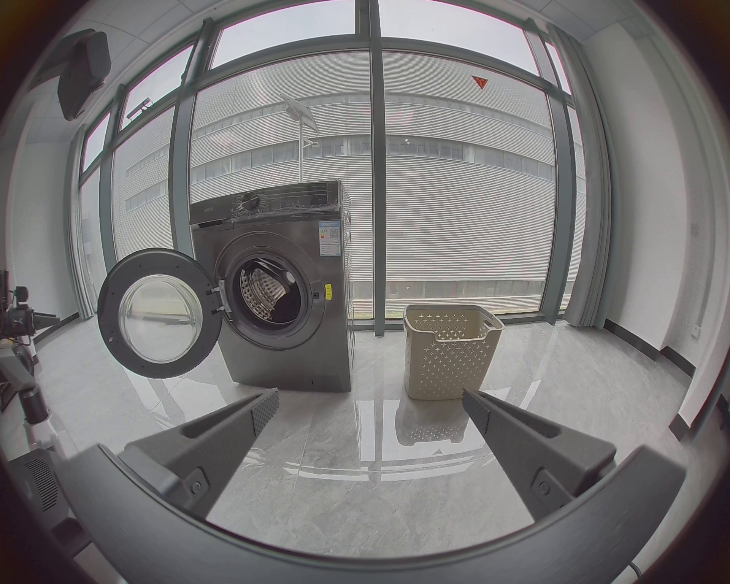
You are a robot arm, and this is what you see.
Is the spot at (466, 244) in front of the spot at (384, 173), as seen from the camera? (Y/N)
N
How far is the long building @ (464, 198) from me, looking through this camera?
roughly 1.108 metres
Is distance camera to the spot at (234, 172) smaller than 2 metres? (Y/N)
Y
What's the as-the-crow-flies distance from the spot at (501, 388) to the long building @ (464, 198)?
roughly 1.101 metres
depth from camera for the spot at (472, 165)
roughly 1.032 metres
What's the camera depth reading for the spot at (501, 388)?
roughly 0.760 metres
